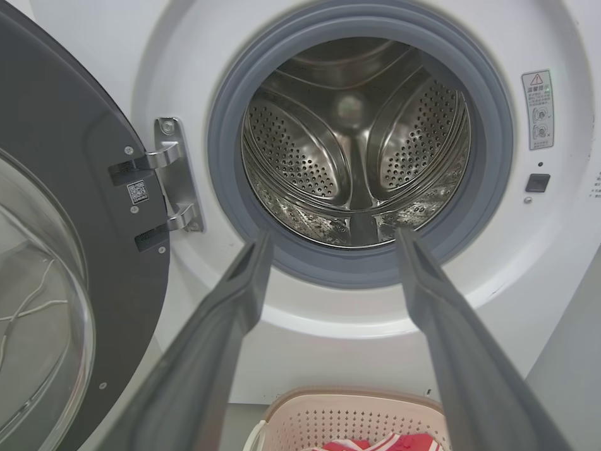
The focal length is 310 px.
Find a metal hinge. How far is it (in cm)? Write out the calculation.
Position in the image: (166, 160)
Endpoints: (154, 122), (178, 229)
Apparent span = √((178 - 154)² + (229 - 122)²) = 110 px
Actual span ≈ 11.8 cm
Depth = focal length · actual span / apparent span = 310 · 11.8 / 110 = 33.3 cm
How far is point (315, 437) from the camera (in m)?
0.509
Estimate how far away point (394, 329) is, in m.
0.456
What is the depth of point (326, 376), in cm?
51.0
